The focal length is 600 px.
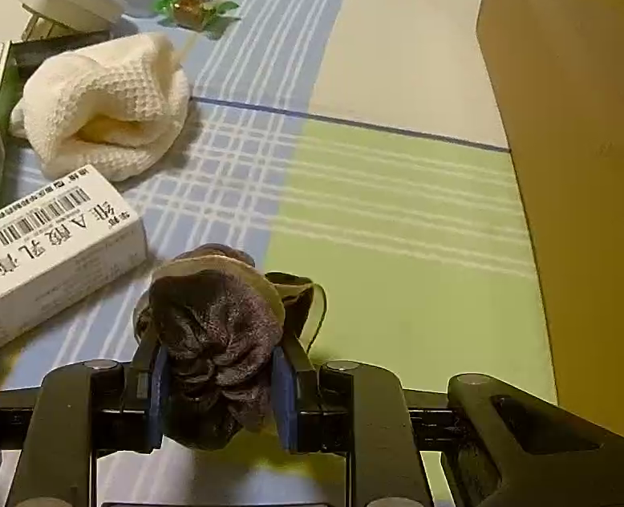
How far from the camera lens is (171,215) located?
24.2 centimetres

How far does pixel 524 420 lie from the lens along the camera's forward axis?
0.084 metres

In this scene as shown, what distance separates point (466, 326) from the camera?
221 mm

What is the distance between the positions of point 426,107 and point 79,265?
0.624ft

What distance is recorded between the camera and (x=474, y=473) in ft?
0.257

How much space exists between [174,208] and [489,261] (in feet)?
0.435

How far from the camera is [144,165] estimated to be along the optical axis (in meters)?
0.250

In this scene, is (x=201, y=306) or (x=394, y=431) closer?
(x=394, y=431)

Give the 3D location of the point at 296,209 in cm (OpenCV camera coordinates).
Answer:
(-0.6, -1.8, 25.0)

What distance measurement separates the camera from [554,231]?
22.1 cm

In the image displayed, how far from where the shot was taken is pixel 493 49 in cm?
31.0

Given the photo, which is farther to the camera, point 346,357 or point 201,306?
point 346,357

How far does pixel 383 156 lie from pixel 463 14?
0.157 m

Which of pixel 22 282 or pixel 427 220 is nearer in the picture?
pixel 22 282

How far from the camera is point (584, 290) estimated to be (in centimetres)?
18.9

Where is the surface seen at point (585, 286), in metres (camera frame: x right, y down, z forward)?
(0.093, 0.013, 0.189)

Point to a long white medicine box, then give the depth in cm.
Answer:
(28,259), 18.7 cm

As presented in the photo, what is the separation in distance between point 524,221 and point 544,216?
2.6cm
